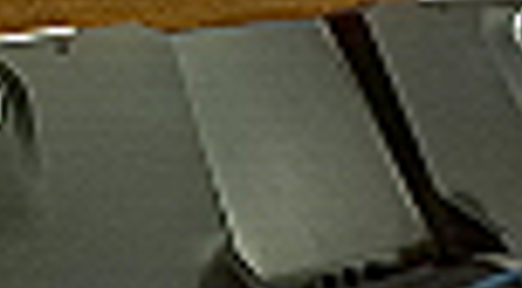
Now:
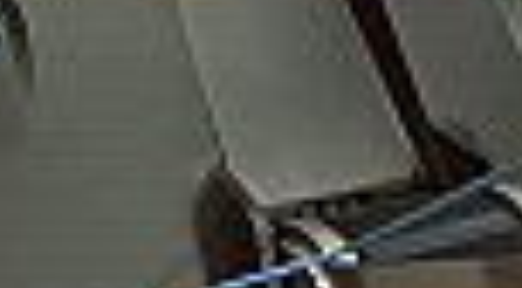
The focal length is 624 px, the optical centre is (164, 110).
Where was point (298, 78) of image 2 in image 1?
[303, 148]
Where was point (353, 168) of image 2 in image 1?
[361, 239]
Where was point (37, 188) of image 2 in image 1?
[41, 273]
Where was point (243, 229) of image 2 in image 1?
out of view
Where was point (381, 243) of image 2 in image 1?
out of view
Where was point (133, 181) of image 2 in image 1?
[139, 264]
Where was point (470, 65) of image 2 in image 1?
[475, 131]
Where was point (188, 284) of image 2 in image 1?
out of view
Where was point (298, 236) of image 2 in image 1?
out of view
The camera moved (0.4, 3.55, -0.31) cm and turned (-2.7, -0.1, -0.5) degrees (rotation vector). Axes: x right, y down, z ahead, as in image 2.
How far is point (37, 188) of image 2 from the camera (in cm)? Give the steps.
In image 1: (41, 273)
Lens distortion: small
With the camera's turn undone = (41, 273) rotated by (2.7, 0.1, 0.5) degrees = (42, 241)
Disparity in y = 241 - 188 = 53 px
Pixels from centre = 241 - 110 = 131 px
Depth = (focal length * move down - pixels from centre * move ahead) / disparity = (624 * 3.55 - 131 * (-0.31)) / 53 = (2215.2 - (-40.61)) / 53 = 2255.81 / 53 = 42.6 cm
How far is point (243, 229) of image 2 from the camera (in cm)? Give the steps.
In image 1: out of view, so can't triangulate
Depth by eye ~ 44.0 cm
